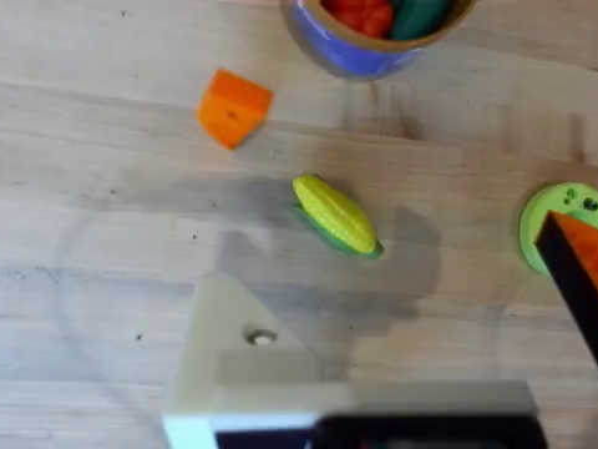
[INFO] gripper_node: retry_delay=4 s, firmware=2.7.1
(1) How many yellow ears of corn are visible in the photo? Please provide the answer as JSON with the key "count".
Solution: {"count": 1}
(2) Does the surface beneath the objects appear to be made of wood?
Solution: Yes, it does.
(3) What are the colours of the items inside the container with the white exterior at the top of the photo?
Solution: The container is blue, not white; its items are red and green.
(4) Which of the spot at pixel column 594, row 394 and the loose orange wedge seen at column 234, row 107 is at the greater distance from the camera?
Solution: spot at pixel column 594, row 394
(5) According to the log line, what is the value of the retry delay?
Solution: 4 s
